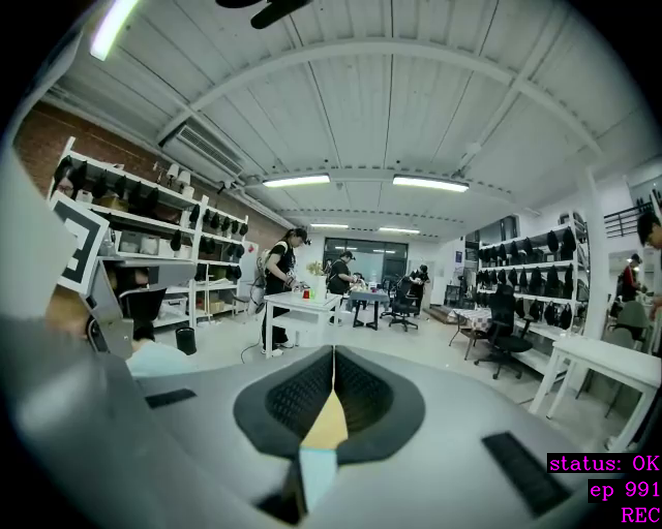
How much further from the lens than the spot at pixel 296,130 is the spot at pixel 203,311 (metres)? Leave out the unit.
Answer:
0.4
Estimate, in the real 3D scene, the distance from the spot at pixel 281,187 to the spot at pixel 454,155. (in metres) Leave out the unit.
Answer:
3.5
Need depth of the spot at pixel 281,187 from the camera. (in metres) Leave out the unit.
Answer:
3.4
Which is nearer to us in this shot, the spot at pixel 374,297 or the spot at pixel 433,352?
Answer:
spot at pixel 433,352
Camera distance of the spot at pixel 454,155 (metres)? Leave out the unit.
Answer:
1.7
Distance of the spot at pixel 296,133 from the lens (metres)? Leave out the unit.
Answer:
1.8
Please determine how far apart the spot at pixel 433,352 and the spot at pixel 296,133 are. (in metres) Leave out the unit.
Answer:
3.9
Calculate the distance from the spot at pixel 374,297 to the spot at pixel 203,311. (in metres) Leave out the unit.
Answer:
3.1
